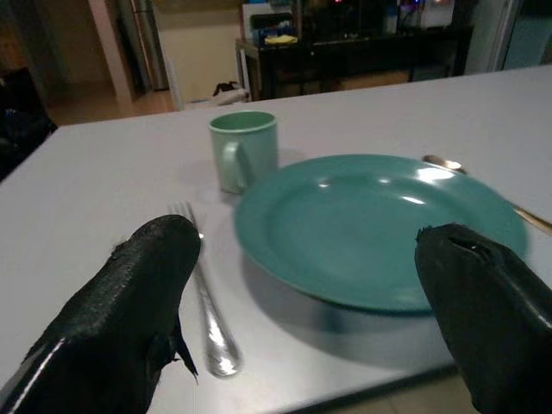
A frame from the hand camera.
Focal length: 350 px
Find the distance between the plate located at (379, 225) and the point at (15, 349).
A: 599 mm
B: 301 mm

B

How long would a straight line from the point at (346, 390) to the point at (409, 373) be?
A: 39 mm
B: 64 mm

A

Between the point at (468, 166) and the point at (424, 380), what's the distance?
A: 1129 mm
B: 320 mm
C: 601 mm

B

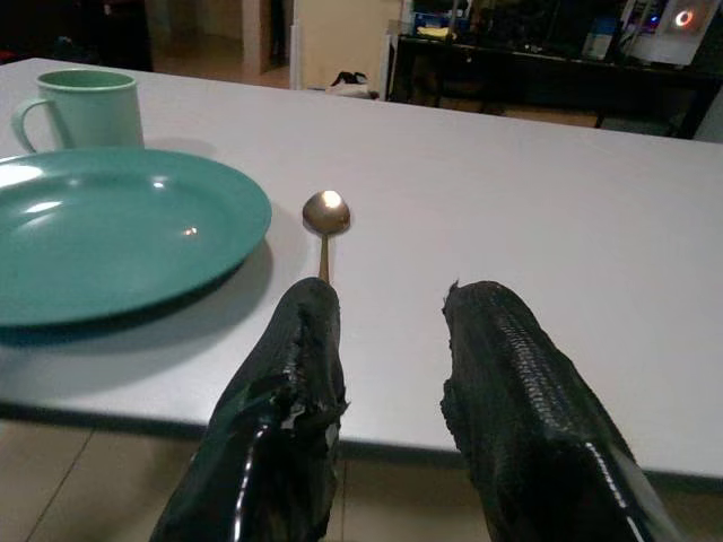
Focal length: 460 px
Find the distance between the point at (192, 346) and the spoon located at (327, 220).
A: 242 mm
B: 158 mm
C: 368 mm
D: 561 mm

B

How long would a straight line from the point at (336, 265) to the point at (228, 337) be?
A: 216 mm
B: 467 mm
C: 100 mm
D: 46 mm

C

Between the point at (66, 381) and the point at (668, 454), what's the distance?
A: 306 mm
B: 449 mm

A

